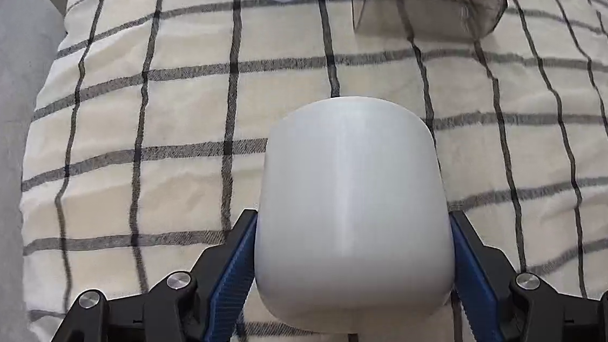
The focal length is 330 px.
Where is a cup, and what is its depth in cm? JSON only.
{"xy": [354, 223], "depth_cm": 8.2}
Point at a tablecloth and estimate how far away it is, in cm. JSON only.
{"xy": [195, 100], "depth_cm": 18.1}
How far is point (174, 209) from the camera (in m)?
0.159
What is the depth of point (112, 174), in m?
0.159
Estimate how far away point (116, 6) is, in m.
0.193
